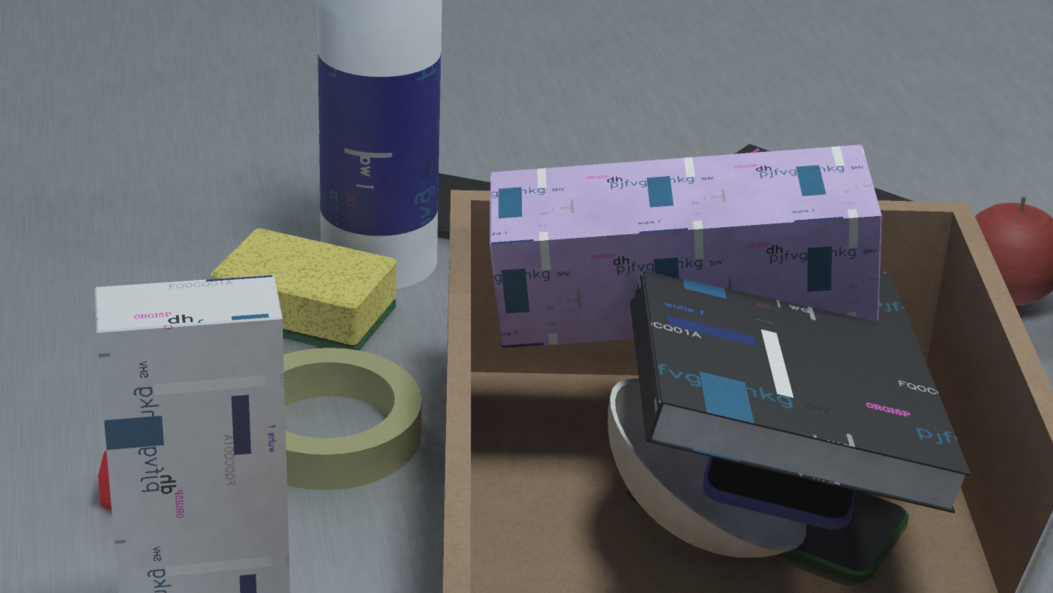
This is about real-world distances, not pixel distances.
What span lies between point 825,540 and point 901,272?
0.625ft

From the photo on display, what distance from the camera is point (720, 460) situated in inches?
39.45

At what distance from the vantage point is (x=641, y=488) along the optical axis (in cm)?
98.0

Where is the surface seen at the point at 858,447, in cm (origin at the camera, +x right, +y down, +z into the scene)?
(15.4, 7.0, 91.0)

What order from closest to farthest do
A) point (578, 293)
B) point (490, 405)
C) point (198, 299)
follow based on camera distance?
point (198, 299) → point (578, 293) → point (490, 405)

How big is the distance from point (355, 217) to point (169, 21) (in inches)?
17.81

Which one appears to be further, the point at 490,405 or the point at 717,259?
the point at 490,405

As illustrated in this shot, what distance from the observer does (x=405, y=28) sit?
1.170 m

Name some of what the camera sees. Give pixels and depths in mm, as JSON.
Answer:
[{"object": "box", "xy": [684, 231], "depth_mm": 1012}]

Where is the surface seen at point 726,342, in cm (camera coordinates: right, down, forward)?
(9.9, 2.3, 97.5)

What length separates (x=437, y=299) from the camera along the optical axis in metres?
1.253

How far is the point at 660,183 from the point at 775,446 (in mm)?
193

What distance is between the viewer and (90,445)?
110.5 centimetres

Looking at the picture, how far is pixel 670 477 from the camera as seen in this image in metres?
1.049

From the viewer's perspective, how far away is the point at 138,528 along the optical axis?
921 millimetres

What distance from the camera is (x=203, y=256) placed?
1.288m

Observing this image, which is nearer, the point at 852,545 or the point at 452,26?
the point at 852,545

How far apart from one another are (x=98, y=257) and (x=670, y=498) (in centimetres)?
48.7
